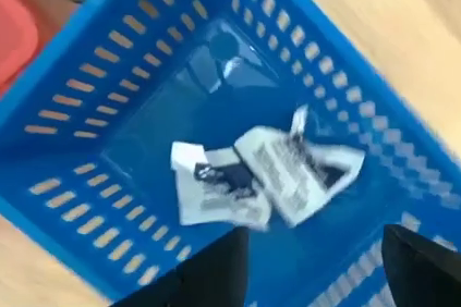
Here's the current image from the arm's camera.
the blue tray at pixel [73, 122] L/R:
left
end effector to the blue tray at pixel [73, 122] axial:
4 cm
